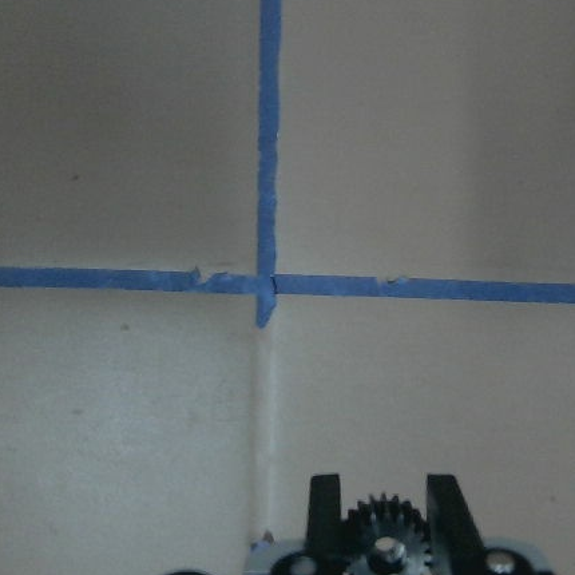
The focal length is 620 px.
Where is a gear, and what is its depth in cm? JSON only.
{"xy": [385, 530], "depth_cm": 13.8}
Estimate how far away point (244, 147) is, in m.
0.300
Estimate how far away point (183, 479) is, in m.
0.326
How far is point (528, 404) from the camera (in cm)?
32.1
